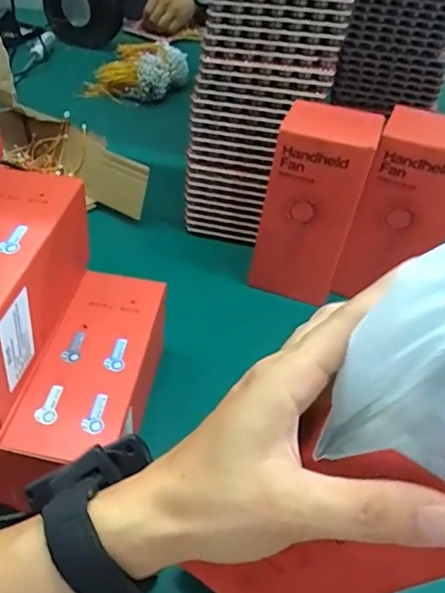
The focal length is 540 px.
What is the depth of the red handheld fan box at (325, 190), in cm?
53.6
